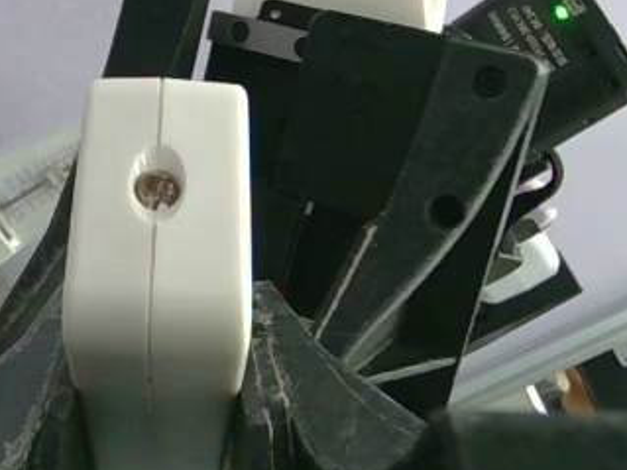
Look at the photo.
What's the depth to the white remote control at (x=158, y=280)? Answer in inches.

Roughly 3 in

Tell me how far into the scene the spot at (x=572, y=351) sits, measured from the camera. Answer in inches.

Roughly 35 in

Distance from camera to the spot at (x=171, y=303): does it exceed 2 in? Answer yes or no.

Yes

